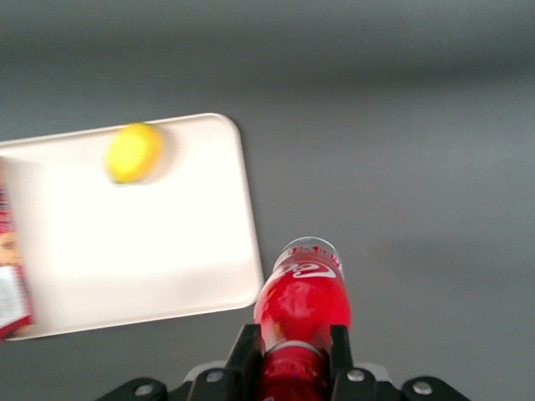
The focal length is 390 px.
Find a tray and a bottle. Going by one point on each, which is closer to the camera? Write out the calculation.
Tray: at (141, 263), depth ~ 51.3 cm
Bottle: at (300, 344), depth ~ 13.8 cm
Depths: 13.8 < 51.3
Answer: bottle
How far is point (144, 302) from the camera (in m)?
0.52
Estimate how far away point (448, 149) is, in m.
0.51
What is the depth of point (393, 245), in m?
0.52
